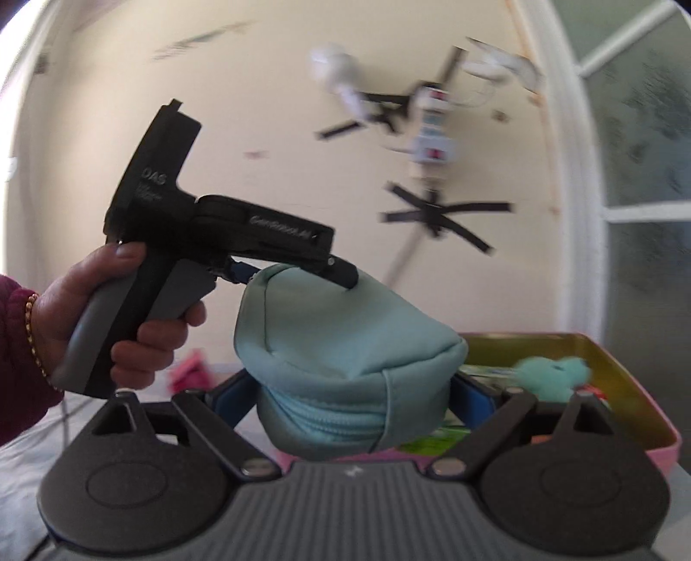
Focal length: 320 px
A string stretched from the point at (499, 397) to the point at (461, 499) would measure 54 millimetres.
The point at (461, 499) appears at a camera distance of 45 millimetres.
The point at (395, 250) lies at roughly 528 millimetres from the camera.
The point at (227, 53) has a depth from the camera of 475 millimetres.
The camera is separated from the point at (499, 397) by 91 millimetres.
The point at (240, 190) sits 525 millimetres from the camera.
